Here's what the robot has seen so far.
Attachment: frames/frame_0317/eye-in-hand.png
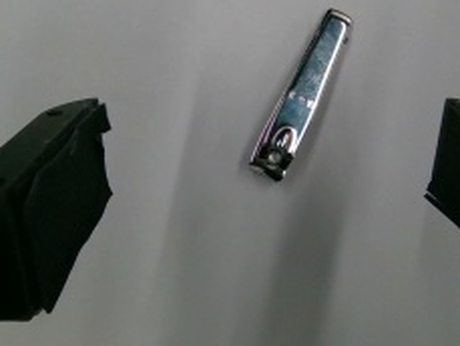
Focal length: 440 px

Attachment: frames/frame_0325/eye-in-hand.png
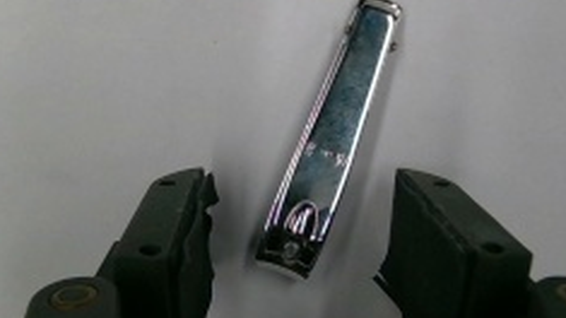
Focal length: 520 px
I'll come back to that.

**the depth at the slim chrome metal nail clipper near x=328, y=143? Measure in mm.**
Roughly 101 mm

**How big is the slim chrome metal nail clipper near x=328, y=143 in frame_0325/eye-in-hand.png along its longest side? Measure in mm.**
Roughly 56 mm

